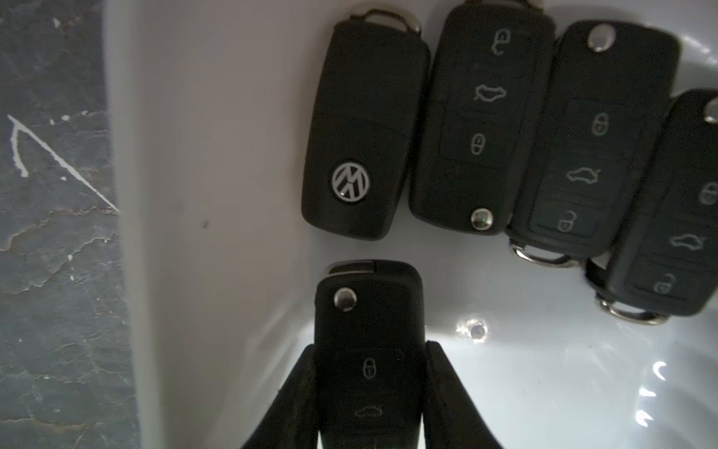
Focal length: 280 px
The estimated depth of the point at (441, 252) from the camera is 105 mm.
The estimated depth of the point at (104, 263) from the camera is 136 mm.
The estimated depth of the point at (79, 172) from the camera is 126 mm.
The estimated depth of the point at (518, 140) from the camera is 78 mm.
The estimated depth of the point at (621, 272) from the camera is 84 mm.
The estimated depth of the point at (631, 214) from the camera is 80 mm.
